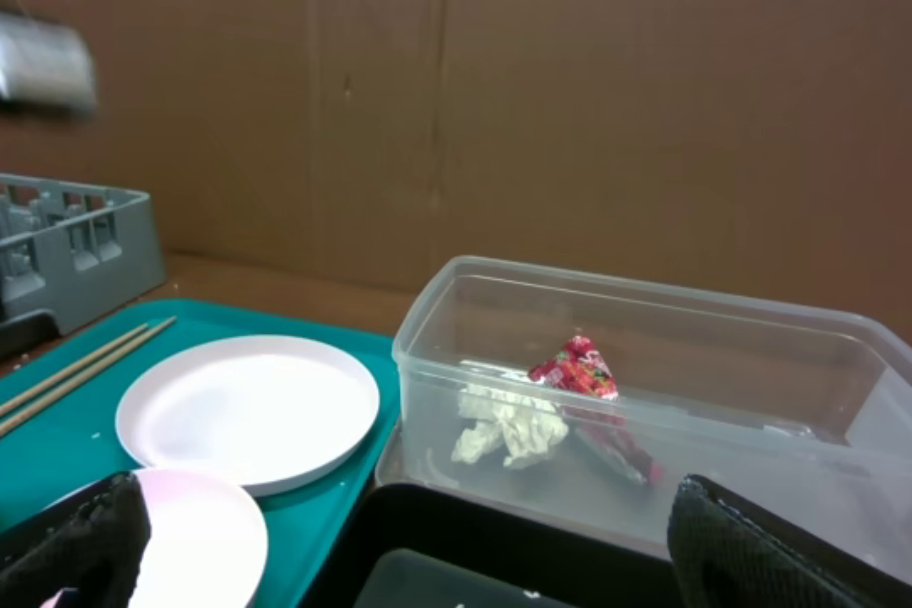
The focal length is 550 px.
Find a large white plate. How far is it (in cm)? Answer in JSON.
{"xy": [250, 411], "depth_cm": 41.7}
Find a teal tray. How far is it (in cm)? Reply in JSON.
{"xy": [59, 453], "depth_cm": 36.7}
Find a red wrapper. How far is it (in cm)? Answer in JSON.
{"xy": [573, 372], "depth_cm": 42.5}
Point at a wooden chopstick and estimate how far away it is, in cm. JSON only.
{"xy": [66, 387], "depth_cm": 42.6}
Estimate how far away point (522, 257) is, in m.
0.603
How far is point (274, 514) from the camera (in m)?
0.331
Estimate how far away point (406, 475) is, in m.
0.358
